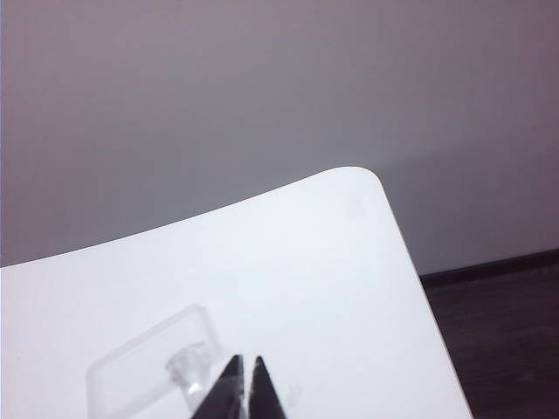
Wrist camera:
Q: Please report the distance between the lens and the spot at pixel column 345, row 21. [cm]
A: approximately 62.5 cm
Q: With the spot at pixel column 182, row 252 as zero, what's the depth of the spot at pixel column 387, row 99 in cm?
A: approximately 26.4 cm
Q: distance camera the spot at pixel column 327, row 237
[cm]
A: approximately 40.1 cm
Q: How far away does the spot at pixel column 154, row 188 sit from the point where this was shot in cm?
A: approximately 84.1 cm
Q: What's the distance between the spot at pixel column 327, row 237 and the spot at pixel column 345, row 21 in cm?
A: approximately 39.7 cm
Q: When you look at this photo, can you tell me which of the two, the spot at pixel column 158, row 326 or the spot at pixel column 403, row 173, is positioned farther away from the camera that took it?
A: the spot at pixel column 403, row 173
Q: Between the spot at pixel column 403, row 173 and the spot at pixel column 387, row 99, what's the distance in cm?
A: approximately 17.9 cm
